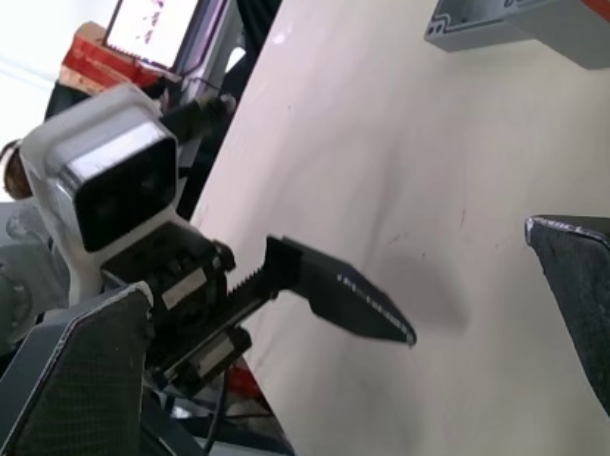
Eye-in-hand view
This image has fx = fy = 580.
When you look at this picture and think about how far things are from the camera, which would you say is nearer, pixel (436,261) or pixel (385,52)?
pixel (436,261)
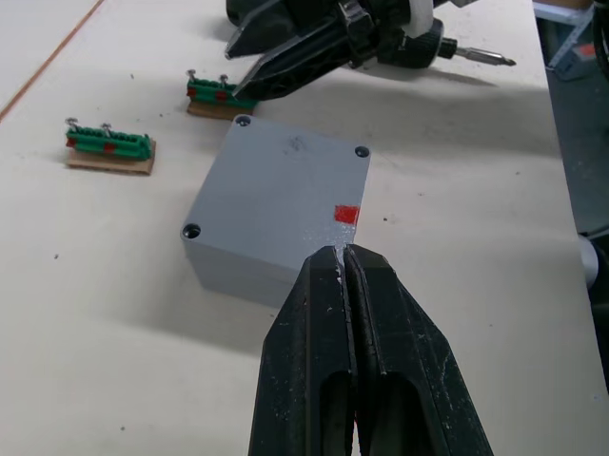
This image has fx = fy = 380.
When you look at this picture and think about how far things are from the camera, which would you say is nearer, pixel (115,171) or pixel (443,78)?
pixel (115,171)
